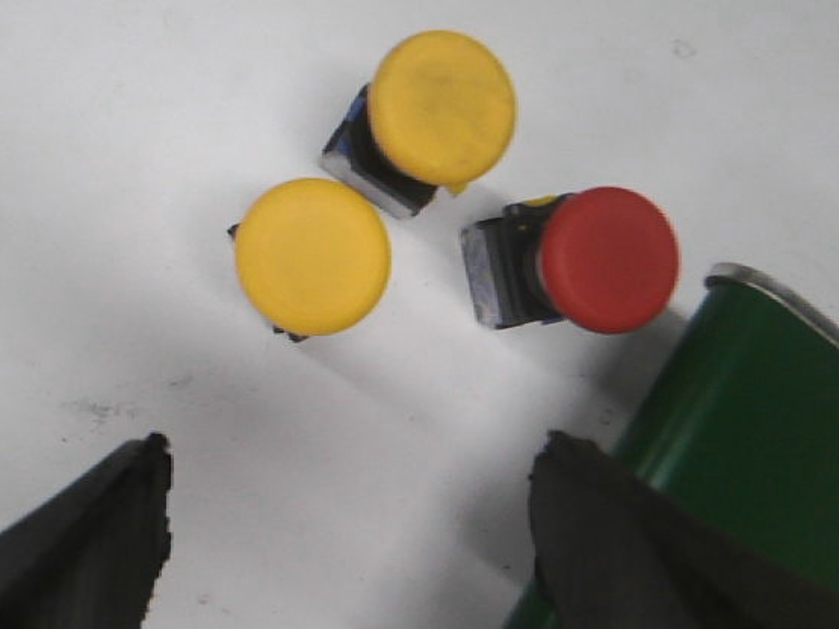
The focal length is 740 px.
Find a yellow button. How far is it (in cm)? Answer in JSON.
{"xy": [313, 253], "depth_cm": 18.0}
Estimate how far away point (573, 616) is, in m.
0.103
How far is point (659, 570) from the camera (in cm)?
8.1
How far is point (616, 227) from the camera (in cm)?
19.5
